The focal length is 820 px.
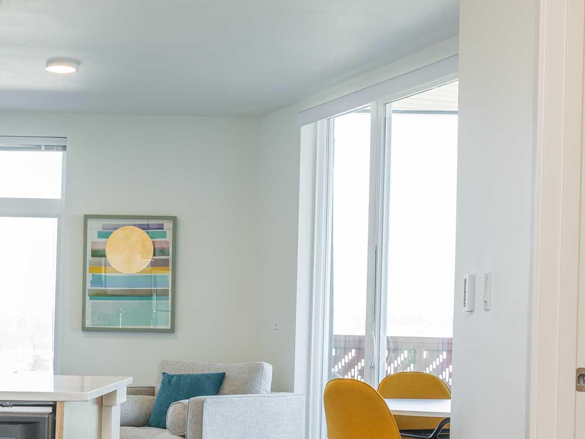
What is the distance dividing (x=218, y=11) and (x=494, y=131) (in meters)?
1.89

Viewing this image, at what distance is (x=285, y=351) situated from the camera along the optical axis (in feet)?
17.5

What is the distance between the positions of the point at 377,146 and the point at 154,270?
2.04m

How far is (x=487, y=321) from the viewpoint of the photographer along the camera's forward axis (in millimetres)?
2276

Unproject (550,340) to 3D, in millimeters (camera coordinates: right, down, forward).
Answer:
(572, 270, 1817)

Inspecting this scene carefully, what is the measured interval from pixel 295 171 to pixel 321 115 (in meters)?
0.45

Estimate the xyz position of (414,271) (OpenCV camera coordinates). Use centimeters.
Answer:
(67, 29, 450)

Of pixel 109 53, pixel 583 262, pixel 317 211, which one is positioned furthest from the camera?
pixel 317 211

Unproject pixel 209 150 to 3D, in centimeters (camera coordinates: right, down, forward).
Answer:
(-61, -50, 601)

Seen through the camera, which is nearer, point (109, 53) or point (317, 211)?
point (109, 53)

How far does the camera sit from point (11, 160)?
19.7ft

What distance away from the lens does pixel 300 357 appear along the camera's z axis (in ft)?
17.1

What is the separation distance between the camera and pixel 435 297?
4.39 m

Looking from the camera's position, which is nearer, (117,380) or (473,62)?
(117,380)

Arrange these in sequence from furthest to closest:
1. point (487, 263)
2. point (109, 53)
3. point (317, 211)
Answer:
1. point (317, 211)
2. point (109, 53)
3. point (487, 263)

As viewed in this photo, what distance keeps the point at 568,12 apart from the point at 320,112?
11.0 feet

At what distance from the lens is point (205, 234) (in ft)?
19.5

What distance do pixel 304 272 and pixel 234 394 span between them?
0.91m

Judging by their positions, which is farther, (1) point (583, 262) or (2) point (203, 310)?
(2) point (203, 310)

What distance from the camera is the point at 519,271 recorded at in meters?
1.99

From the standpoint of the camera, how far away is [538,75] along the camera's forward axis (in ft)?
6.20

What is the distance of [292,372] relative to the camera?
5.20 meters

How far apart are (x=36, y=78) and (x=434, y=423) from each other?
10.5 feet
